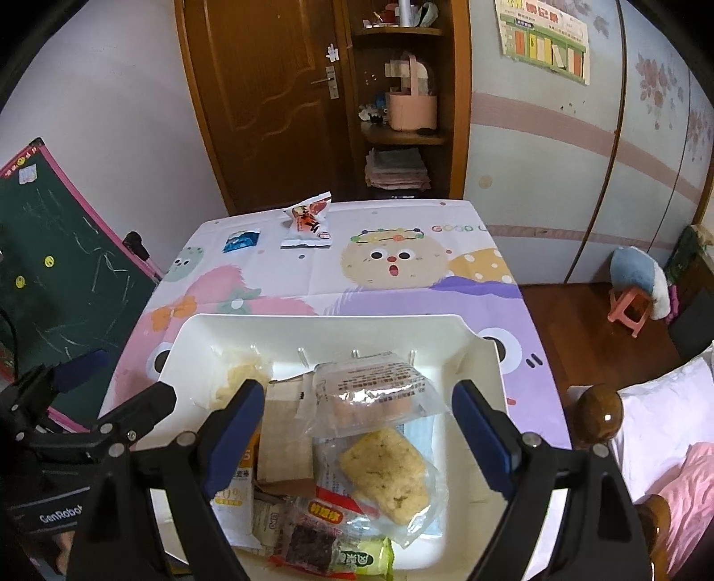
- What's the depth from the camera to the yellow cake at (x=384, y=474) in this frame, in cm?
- About 18.1 centimetres
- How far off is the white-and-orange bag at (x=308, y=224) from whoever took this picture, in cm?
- About 44.8 centimetres
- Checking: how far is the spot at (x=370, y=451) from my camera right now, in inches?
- About 7.7 inches
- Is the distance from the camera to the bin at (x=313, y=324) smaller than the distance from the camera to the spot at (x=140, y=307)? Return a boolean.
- True
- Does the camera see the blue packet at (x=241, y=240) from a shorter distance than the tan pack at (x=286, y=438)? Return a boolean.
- False
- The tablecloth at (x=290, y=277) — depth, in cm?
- About 42.3 centimetres
